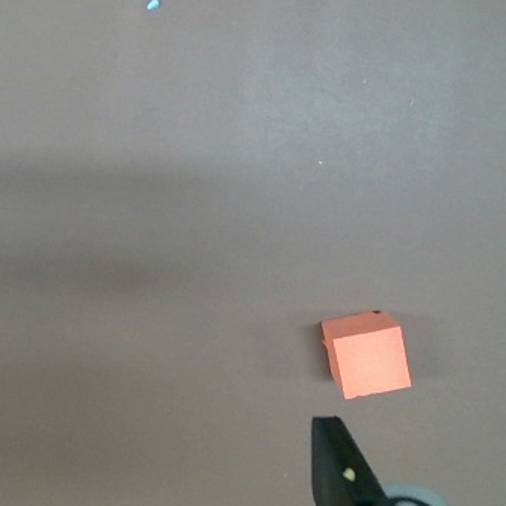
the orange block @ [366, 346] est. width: 7 cm
